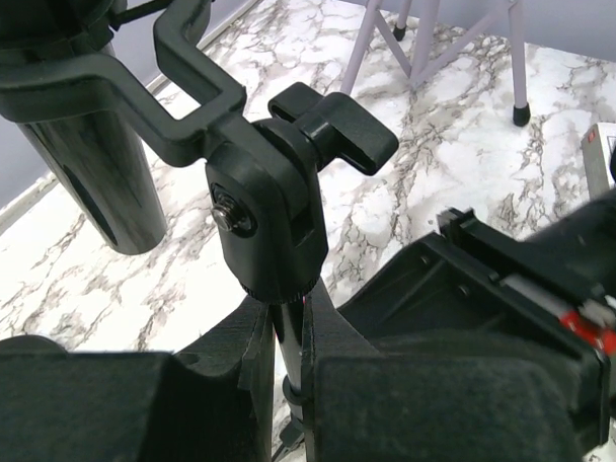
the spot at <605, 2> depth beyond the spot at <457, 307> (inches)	13.4
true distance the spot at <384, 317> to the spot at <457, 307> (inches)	1.3
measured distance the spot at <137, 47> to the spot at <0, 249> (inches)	12.9
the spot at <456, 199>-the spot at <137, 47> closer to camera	spot at <456, 199>
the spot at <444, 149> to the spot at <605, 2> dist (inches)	12.0
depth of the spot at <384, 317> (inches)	7.6
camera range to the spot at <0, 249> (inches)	17.7
